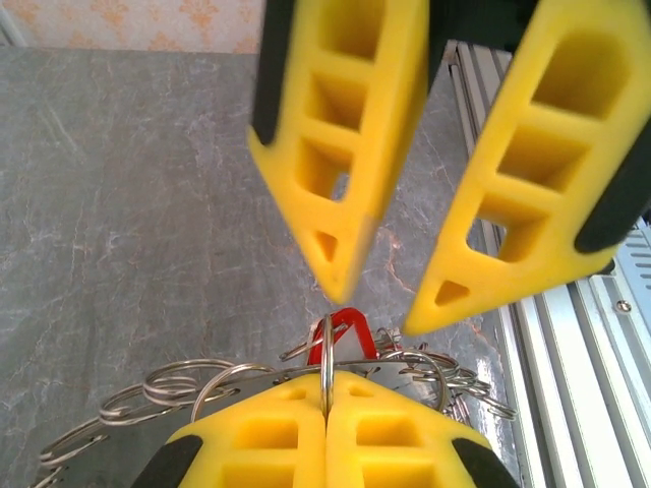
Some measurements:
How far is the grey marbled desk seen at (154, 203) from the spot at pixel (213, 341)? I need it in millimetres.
165 millimetres
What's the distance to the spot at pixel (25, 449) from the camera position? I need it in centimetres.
Maybe 25.6 centimetres.
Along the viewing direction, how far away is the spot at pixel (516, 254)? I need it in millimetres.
Looks like 70 millimetres.
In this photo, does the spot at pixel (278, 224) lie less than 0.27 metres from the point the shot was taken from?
no
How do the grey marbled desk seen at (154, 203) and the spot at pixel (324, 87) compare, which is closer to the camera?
The spot at pixel (324, 87) is in front.
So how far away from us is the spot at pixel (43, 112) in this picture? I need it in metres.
0.490 metres from the camera.
